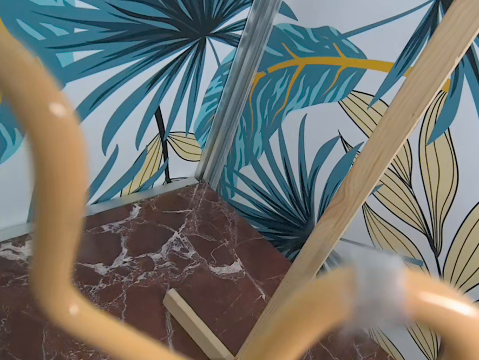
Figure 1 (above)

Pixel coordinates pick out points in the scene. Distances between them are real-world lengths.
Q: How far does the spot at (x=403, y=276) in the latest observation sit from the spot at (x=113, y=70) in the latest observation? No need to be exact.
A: around 537 mm
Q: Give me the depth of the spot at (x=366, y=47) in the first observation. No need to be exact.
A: around 577 mm
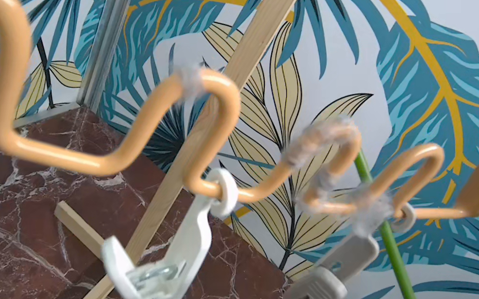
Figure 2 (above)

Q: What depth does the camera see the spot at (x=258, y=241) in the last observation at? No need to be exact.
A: around 739 mm
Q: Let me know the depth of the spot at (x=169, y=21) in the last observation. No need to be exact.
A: around 643 mm
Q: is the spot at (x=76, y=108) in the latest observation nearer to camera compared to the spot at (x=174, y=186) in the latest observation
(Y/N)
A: N
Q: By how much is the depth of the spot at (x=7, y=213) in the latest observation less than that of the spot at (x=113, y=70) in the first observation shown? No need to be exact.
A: 117 mm
